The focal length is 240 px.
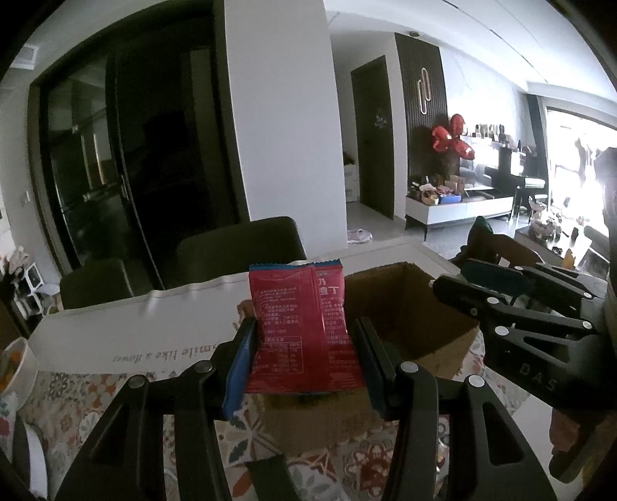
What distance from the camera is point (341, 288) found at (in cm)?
12.3

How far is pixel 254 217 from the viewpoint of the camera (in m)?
1.319

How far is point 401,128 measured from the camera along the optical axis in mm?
2103

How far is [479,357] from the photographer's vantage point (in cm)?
29.4

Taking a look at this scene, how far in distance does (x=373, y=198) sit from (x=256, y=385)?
335.0 cm

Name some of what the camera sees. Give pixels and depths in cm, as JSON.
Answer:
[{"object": "open cardboard box", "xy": [417, 308], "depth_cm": 30.3}, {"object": "red snack packet", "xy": [305, 332], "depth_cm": 10.2}]

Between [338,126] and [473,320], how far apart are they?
131.2 centimetres

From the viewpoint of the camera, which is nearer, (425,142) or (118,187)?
(118,187)

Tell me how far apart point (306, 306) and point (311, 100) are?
1342 mm

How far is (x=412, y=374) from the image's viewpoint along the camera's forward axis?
0.069m

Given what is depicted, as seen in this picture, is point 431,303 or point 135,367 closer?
point 431,303

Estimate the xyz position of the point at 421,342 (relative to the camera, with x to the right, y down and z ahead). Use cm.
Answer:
(16.6, 11.6, 29.9)

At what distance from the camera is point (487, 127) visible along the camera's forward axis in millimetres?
2116

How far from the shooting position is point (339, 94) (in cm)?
304.8

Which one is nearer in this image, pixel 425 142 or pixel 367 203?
pixel 425 142

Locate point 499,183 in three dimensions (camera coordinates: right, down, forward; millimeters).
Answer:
(2887, -1173, 2520)

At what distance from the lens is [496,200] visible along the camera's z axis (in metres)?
2.294

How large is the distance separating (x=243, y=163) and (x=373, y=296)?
1.107 m
